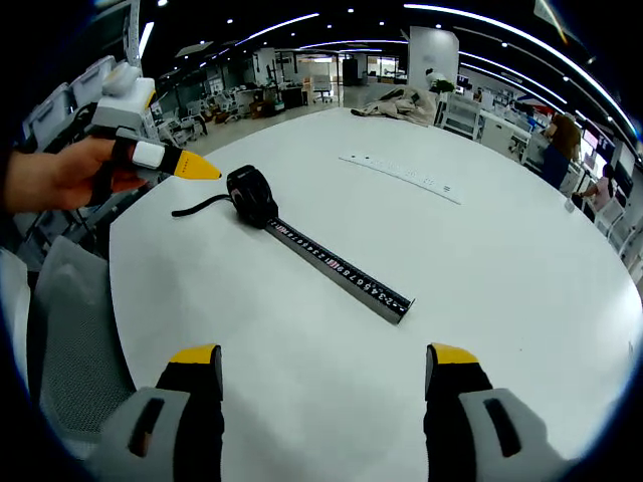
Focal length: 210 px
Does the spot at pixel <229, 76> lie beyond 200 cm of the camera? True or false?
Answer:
True
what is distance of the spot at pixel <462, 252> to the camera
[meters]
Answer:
I'd say 0.270 m.
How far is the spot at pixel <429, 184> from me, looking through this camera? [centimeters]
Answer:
It's roughly 39.6 cm from the lens.
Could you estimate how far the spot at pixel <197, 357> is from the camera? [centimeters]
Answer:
Depth: 8.0 cm.
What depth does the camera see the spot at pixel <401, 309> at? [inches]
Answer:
That's 8.0 in.
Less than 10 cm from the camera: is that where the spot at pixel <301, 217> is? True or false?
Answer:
False
